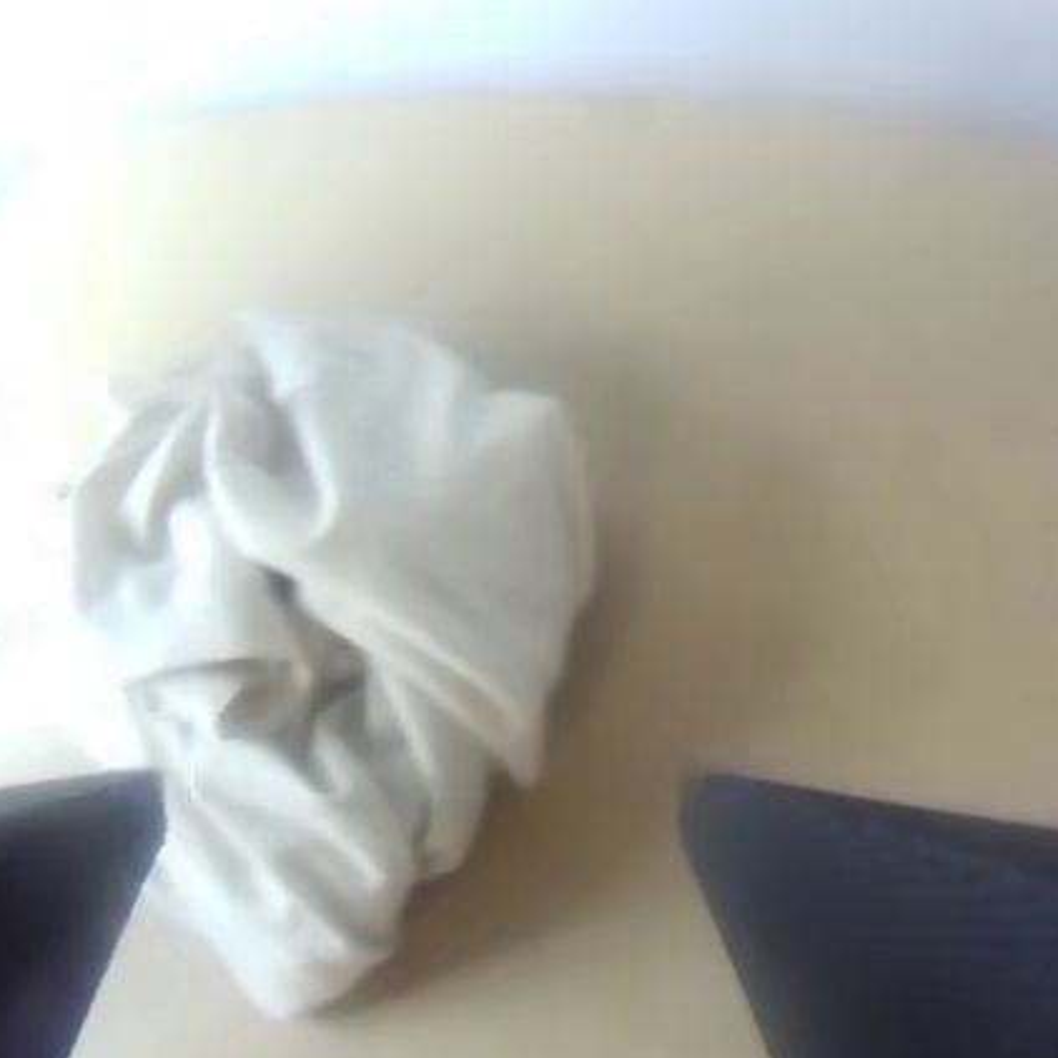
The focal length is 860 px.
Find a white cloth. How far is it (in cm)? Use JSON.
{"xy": [332, 532], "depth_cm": 22.9}
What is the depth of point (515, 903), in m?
0.251
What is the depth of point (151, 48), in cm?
71.2
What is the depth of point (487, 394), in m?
0.256
